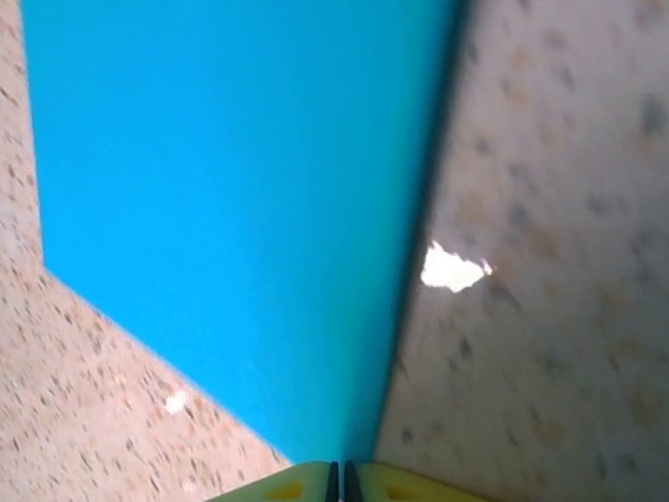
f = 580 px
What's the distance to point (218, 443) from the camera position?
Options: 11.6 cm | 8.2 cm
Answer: 11.6 cm
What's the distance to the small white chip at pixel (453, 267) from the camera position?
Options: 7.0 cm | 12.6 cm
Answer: 7.0 cm
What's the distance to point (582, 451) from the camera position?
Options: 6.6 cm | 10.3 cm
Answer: 6.6 cm
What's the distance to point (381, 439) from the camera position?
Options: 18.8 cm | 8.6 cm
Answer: 8.6 cm
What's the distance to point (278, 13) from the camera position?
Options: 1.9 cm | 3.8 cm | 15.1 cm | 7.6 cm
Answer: 7.6 cm
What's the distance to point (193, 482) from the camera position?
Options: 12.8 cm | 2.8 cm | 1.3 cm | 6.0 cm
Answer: 12.8 cm
